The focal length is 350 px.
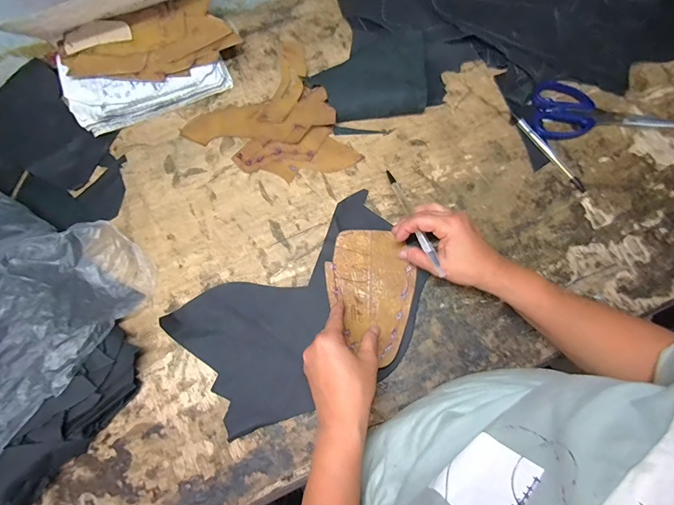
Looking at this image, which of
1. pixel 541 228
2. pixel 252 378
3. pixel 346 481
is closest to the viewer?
pixel 346 481

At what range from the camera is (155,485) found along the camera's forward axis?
1.190 feet

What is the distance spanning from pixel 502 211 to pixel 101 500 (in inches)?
21.63

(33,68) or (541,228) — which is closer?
(541,228)

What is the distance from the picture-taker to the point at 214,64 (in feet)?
1.59

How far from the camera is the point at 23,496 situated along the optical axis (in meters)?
0.34

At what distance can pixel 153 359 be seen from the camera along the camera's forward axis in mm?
403

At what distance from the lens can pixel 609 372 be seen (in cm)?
32.0

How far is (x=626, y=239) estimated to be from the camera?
42.6 cm

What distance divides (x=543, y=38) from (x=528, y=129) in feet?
0.43

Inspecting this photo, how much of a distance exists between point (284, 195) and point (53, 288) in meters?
0.27

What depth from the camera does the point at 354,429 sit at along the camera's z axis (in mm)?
297

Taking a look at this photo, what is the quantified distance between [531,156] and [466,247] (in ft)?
0.64

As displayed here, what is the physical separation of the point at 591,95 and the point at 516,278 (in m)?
0.31

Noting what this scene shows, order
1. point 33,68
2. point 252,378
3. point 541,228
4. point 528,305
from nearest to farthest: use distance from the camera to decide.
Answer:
1. point 528,305
2. point 252,378
3. point 541,228
4. point 33,68

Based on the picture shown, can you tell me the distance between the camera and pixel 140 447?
1.227 ft

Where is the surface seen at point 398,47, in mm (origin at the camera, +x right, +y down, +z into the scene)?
(85, -282, 499)

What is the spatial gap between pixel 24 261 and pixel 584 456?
1.702 feet

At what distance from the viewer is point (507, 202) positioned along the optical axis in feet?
1.46

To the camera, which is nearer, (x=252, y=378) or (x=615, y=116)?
(x=252, y=378)

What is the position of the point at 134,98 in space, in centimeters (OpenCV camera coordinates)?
(-26.1, -19.8, 47.2)

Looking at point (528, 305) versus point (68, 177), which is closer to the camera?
point (528, 305)

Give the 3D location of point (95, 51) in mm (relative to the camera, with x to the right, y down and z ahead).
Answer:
(-308, -256, 472)
